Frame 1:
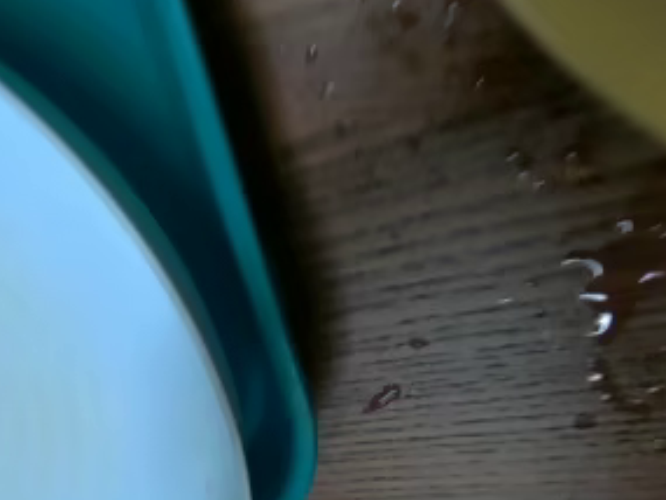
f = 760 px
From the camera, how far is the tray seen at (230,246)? 142 mm
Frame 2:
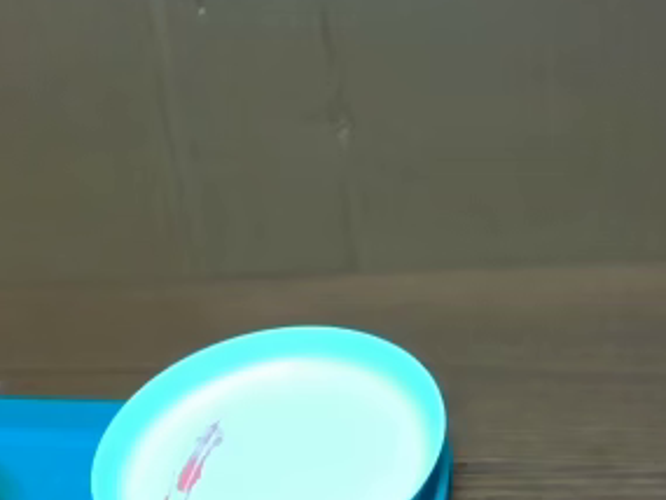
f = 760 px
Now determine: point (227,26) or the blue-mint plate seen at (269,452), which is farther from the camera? point (227,26)
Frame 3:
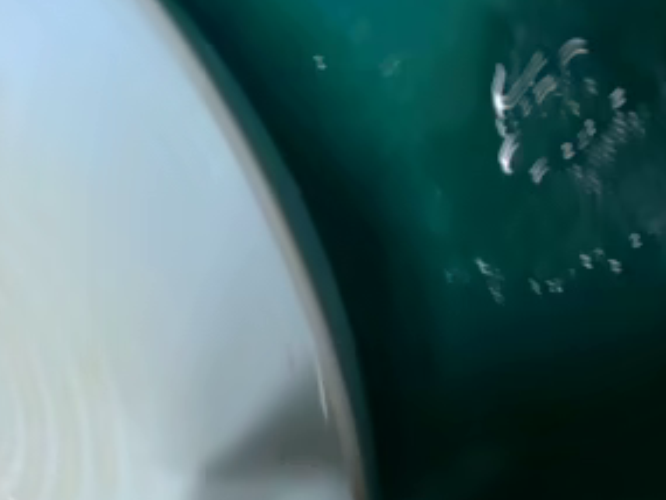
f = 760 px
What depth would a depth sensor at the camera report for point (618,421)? 81 mm
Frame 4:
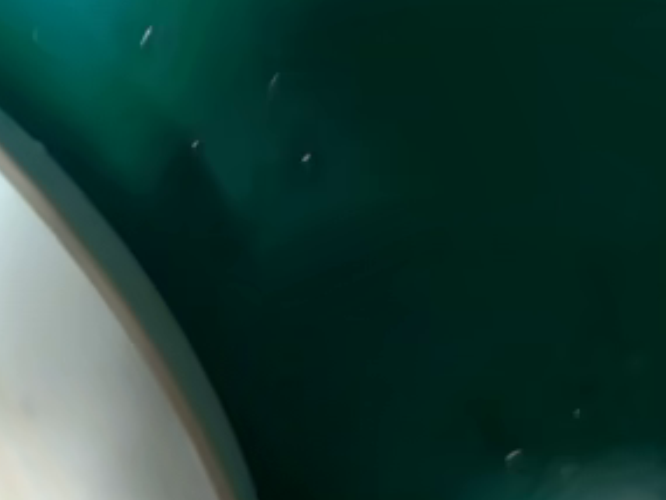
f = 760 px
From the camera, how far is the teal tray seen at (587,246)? 80 mm
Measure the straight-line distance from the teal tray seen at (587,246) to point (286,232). 32 mm
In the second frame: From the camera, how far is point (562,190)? 596 mm
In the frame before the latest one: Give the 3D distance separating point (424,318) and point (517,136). 22 mm
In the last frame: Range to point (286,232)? 86 mm
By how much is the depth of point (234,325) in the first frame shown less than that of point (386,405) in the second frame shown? 267 mm
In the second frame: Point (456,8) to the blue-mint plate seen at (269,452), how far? 348 mm
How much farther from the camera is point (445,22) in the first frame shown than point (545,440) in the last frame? 39 mm
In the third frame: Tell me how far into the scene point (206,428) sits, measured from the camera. 97 mm
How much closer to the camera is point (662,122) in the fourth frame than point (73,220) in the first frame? 66 mm
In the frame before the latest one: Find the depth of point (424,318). 85 mm
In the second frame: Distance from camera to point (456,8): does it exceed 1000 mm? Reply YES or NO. NO
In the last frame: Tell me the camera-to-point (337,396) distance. 90 mm
